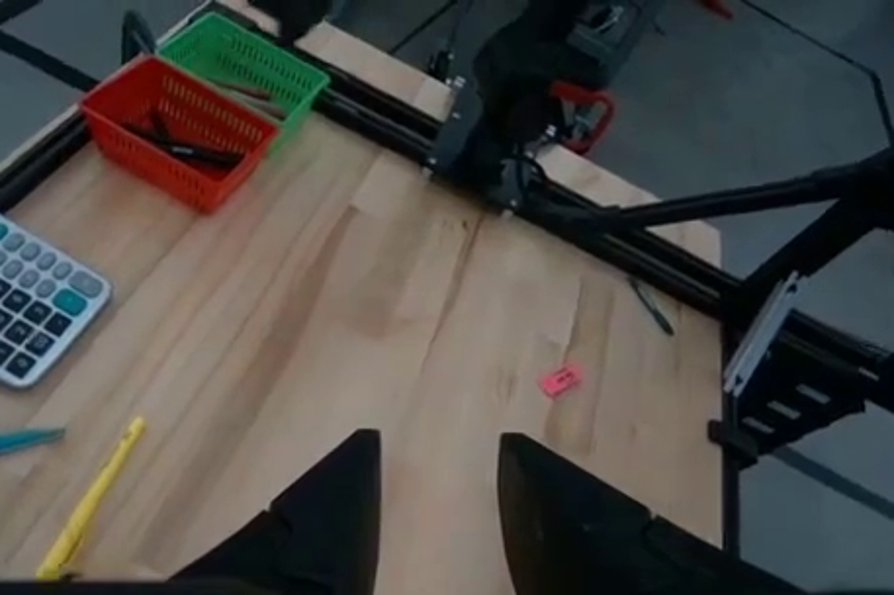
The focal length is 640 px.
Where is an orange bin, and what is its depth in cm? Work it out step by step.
Position in the image: (149, 91)
Endpoints: (96, 87), (249, 173)
Size in the image = √((249 - 96)² + (173 - 87)²) = 176 px
True size ≈ 16.2 cm
Distance from the camera = focal length · true size / size in the image = 640 · 16.2 / 176 = 58.9 cm
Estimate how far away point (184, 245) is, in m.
0.587
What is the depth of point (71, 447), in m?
0.458
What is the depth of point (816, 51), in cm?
412.1
